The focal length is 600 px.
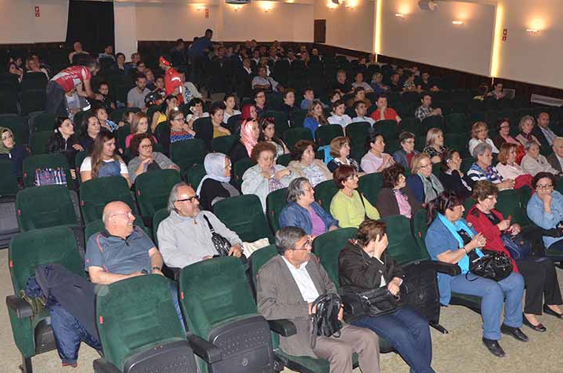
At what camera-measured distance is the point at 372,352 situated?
3.79m

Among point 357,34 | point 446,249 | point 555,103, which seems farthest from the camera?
point 357,34

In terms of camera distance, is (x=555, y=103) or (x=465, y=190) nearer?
(x=465, y=190)

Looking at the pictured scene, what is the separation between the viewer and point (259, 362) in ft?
12.1

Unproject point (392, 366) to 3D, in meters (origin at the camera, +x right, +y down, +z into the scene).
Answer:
(0.83, 1.35, 4.46)

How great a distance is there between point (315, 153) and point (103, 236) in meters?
3.63

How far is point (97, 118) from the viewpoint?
726 centimetres

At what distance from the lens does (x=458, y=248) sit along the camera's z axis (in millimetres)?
4868

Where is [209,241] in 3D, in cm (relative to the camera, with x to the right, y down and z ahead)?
(-56, 43, 473)

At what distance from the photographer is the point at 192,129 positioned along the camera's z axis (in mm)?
8251

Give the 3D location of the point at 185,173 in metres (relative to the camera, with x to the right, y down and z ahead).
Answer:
(-1.09, -0.15, 6.88)

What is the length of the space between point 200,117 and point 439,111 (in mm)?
4531

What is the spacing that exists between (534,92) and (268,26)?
11.6 meters

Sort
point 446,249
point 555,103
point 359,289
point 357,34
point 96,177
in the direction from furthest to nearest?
1. point 357,34
2. point 555,103
3. point 96,177
4. point 446,249
5. point 359,289

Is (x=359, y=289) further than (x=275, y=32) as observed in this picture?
No

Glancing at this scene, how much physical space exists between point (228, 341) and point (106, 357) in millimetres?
699

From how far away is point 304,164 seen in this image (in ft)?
20.9

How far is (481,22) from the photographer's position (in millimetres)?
14909

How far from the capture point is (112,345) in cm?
344

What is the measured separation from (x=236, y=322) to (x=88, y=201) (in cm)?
253

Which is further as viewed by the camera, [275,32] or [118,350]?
[275,32]

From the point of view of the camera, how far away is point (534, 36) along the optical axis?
1365 centimetres

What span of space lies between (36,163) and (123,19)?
15.6 m
